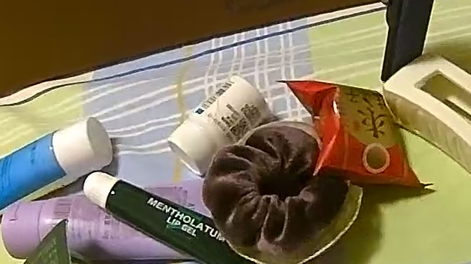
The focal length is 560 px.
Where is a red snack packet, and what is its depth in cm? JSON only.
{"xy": [354, 123], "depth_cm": 22.7}
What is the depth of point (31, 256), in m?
0.220
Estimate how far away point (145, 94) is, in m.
0.311
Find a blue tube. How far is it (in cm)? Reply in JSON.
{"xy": [60, 156], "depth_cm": 26.5}
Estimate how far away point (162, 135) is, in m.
0.289
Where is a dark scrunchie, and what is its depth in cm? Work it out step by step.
Location: (268, 203)
Endpoints: (220, 229), (315, 160)
Apparent span = sqrt((315 - 220)^2 + (229 - 160)^2) = 117 px
True span ≈ 4.7 cm
Depth = focal length * true span / apparent span = 560 * 4.7 / 117 = 22.5 cm
